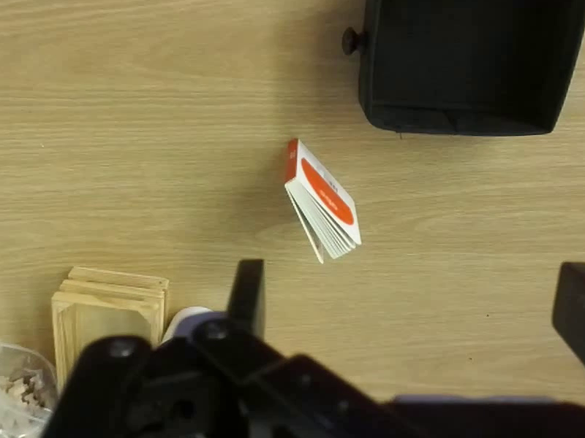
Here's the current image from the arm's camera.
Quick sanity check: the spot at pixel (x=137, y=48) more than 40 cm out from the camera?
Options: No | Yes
Yes
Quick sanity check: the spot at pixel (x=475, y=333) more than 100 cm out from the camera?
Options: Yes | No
No
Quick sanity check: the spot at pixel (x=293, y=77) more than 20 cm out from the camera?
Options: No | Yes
Yes
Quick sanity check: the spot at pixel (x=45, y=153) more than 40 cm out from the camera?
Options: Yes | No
Yes
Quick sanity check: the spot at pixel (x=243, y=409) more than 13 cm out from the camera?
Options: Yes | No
No
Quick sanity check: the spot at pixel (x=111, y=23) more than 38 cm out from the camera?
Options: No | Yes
Yes
